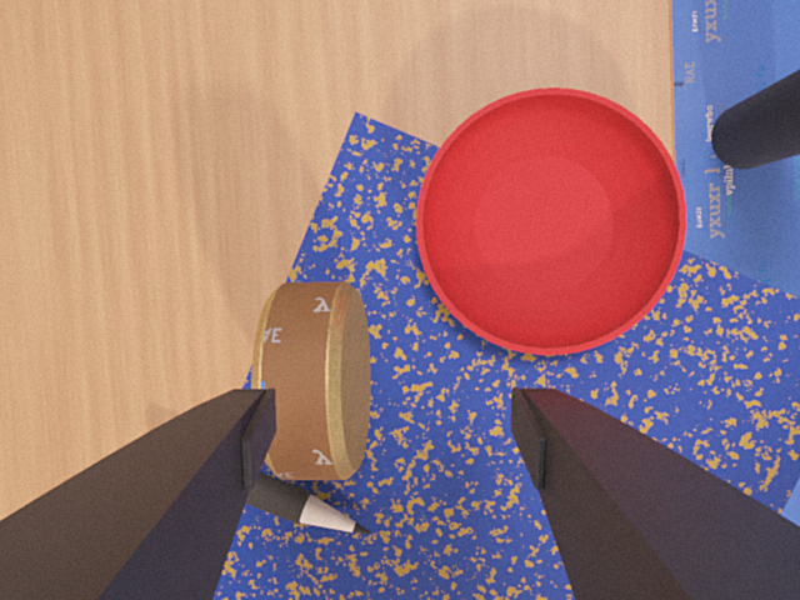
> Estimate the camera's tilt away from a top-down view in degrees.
About 7 deg.
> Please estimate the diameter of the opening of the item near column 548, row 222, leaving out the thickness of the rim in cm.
About 10.9 cm.
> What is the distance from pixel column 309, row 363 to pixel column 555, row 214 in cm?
About 14.0 cm.
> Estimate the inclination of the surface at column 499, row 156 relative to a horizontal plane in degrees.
About 26 deg.
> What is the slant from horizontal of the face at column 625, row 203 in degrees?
About 26 deg.
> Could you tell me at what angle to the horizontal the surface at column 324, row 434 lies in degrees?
About 18 deg.
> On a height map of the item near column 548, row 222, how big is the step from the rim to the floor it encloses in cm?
About 2.6 cm.
